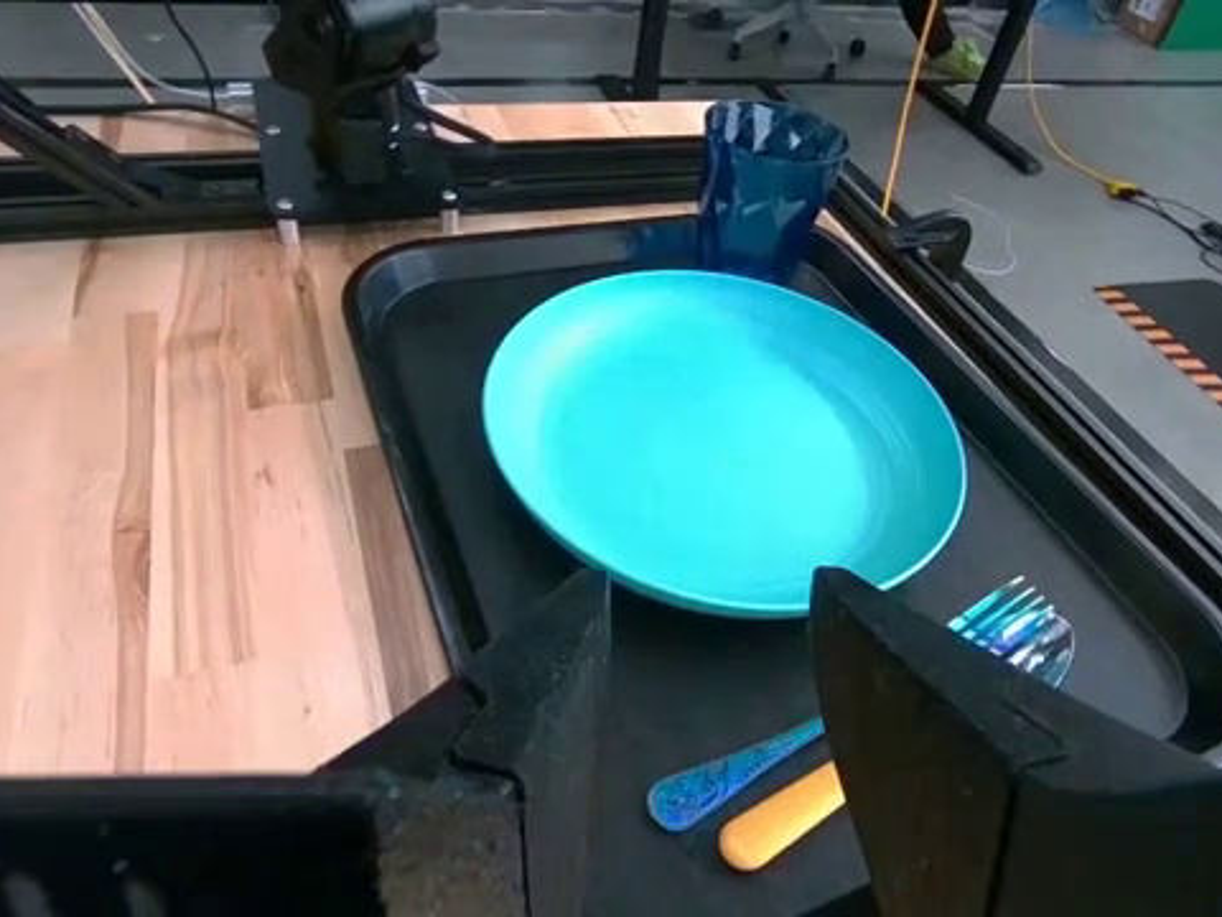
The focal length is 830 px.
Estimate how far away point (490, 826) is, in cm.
4.9
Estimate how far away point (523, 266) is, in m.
0.545
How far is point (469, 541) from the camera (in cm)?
38.8
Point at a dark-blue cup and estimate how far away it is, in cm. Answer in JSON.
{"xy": [772, 187], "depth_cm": 49.4}
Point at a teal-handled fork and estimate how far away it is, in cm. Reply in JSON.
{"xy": [742, 770], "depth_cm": 32.7}
